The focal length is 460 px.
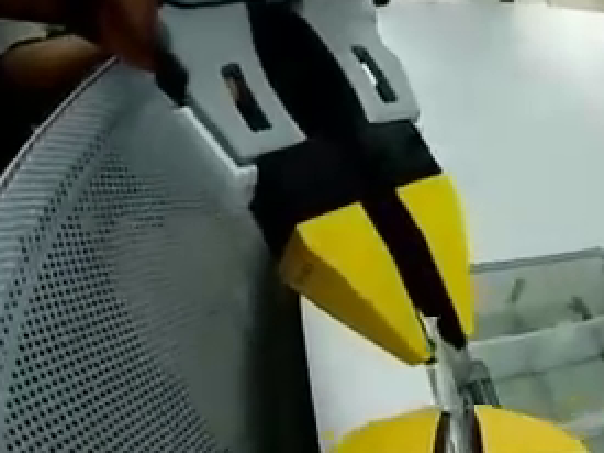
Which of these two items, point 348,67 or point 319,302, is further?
point 348,67

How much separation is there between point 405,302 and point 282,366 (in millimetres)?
189

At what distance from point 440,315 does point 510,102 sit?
1.399ft

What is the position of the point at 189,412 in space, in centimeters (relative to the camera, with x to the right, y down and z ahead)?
(-6.0, 8.9, 21.0)

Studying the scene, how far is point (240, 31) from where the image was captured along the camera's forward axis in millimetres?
136

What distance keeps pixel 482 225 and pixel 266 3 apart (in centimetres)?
25.9

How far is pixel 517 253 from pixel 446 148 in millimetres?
135

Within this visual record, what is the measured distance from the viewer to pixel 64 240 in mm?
183

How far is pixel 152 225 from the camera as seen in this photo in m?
0.24

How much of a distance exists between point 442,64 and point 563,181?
0.780ft

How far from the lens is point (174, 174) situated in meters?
0.27

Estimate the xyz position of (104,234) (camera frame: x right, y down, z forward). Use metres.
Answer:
(-0.096, 0.005, 0.206)

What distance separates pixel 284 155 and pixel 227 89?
1.05 inches

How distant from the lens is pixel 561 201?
350 mm

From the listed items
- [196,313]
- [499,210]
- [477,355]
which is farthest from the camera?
[499,210]

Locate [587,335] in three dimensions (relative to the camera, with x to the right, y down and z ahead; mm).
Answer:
(159, 66, 222)

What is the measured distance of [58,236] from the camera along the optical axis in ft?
0.59

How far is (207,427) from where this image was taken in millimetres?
215

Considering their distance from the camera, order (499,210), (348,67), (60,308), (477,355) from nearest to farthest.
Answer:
(348,67) < (60,308) < (477,355) < (499,210)

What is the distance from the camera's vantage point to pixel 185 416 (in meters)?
0.21

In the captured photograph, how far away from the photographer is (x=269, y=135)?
0.408 ft

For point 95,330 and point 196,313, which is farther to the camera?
point 196,313

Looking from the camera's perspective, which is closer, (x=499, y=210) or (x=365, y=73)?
(x=365, y=73)
